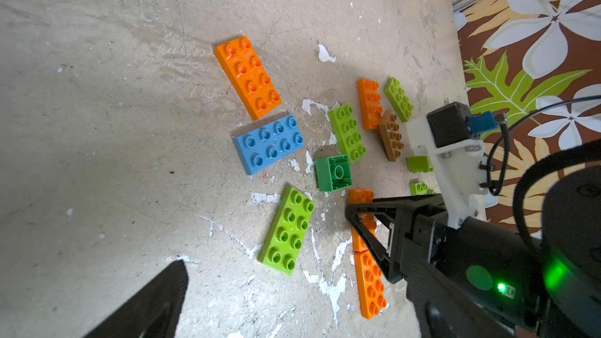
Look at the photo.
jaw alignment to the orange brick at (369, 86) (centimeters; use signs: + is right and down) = [9.0, -1.4]
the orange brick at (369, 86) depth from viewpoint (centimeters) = 30.4
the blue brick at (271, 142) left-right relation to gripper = left
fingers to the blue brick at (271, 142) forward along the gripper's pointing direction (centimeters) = 11.8
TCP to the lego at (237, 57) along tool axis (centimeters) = 14.1
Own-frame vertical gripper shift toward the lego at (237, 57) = up
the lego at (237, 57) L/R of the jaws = left
